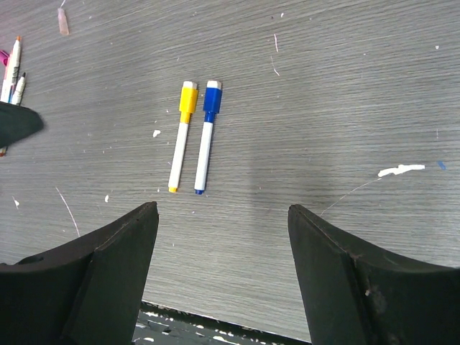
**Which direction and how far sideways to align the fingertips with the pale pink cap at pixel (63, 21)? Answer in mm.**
left by 212 millimetres

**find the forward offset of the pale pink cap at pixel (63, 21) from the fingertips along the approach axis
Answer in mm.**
309 millimetres

